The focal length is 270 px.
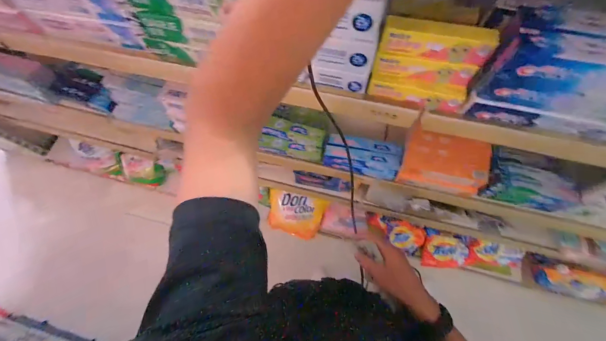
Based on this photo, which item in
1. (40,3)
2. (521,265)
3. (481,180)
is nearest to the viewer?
(40,3)

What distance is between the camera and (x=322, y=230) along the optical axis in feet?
4.623

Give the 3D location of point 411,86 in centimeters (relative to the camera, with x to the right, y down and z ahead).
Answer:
(17.7, -13.6, 44.3)

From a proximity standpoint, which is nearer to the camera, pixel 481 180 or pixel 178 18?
pixel 178 18

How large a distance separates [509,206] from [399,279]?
51.2 centimetres

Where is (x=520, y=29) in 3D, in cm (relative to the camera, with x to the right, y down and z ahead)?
(26.2, -17.0, 32.7)

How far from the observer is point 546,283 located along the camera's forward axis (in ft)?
4.078

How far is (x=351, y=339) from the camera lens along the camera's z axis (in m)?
0.459

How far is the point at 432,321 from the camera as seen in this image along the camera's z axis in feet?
1.430

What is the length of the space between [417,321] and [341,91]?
0.402 meters

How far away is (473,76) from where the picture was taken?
40.2cm

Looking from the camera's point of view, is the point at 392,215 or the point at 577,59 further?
the point at 392,215

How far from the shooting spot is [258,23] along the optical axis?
6.99 inches

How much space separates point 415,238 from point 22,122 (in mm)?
2016

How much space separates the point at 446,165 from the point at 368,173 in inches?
8.04

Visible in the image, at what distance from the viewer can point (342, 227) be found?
140.1 centimetres

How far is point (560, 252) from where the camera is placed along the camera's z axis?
3.177ft

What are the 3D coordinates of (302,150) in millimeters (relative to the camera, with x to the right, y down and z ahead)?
(-2, -57, 793)

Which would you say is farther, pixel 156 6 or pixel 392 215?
pixel 392 215

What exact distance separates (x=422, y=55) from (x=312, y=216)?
1036mm

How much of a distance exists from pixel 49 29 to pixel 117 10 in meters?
0.230

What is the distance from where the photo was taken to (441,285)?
1340mm

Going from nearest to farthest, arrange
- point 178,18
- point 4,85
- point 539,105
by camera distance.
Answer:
point 539,105, point 178,18, point 4,85
